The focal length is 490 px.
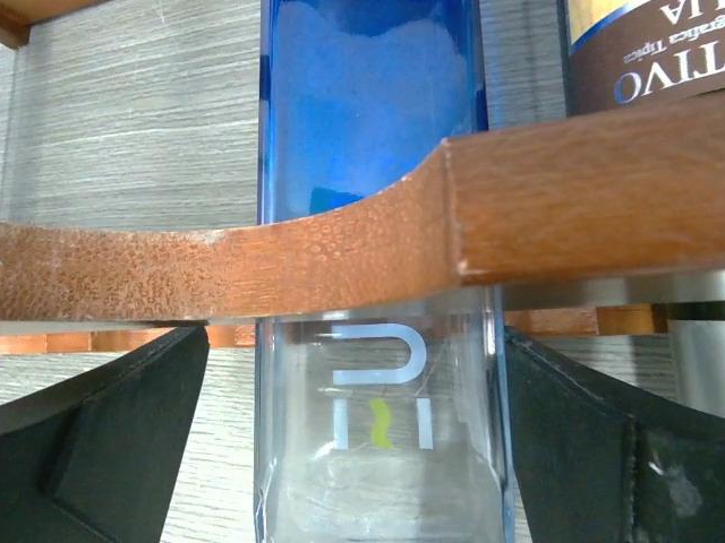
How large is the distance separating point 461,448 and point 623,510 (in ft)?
0.127

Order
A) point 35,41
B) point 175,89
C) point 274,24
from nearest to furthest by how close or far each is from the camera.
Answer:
1. point 274,24
2. point 175,89
3. point 35,41

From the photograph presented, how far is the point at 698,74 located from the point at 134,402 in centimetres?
14.5

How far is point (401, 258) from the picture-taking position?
0.059 metres

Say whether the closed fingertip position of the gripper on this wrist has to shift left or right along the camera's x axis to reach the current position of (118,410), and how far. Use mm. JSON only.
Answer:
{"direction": "left", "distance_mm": 43}

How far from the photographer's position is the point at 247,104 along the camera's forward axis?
0.810ft

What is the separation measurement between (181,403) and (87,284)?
65 millimetres

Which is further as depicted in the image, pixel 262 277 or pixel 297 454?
pixel 297 454

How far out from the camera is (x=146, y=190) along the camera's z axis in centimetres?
25.8

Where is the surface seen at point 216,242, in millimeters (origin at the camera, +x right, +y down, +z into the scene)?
(-24, -5, 80)

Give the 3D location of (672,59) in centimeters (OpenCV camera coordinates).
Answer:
(7.3, -5.0, 11.6)

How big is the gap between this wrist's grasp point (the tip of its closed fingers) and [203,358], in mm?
44

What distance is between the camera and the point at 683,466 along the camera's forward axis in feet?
0.209

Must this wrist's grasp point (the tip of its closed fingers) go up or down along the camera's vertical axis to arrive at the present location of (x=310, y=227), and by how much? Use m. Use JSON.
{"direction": "up", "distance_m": 0.026}

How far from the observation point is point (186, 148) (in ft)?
0.836

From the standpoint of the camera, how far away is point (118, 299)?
0.077 meters

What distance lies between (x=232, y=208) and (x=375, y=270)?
19.0 cm

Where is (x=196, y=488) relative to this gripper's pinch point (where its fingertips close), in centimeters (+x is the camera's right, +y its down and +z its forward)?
(-7.0, 7.9, 7.0)

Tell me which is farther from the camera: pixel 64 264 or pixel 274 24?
pixel 274 24

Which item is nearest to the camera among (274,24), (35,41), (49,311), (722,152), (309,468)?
(722,152)

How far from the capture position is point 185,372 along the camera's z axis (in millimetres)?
134

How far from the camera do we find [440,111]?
4.85 inches

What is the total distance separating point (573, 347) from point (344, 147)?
0.116m

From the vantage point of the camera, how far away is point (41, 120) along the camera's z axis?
29.4 centimetres

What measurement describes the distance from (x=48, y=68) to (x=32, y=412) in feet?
0.982

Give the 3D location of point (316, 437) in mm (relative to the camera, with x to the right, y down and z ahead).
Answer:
(-11, 39, 114)

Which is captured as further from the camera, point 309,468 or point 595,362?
point 595,362
